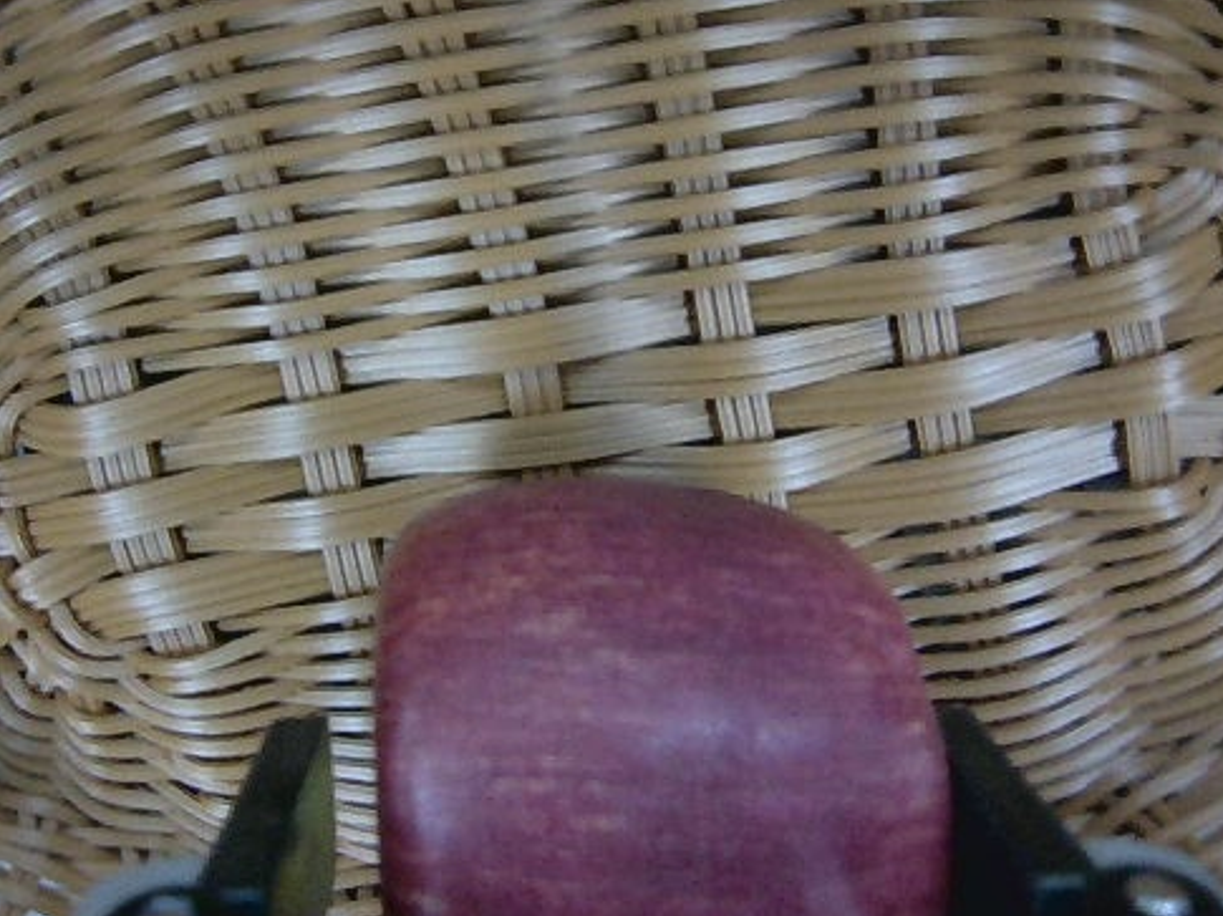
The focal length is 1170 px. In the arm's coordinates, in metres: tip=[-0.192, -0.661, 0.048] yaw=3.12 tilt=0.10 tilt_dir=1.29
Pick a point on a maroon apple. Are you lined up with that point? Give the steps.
Maroon apple: at (659, 728)
Going straight down, the gripper lands at: (613, 758)
Offset right in the image ≈ 0.005 m
Offset up in the image ≈ 0.021 m
Image right, in the arm's axes = (cos(yaw), sin(yaw)) = (cos(3.12), sin(3.12)) = (-1.000, 0.022)
Image up, in the arm's axes = (-sin(yaw), cos(yaw)) = (-0.022, -1.000)
Move = offset right × image right + offset up × image up = 0.005 × (-1.000, 0.022) + 0.021 × (-0.022, -1.000) = (-0.005, -0.021) m
Target = tip + move = (-0.192, -0.661) + (-0.005, -0.021) = (-0.197, -0.682) m
Length of the move = √((-0.005)² + (-0.021)²) = 0.022 m
Lined up (within 0.02 m)? 0.022 ≥ 0.02, so no
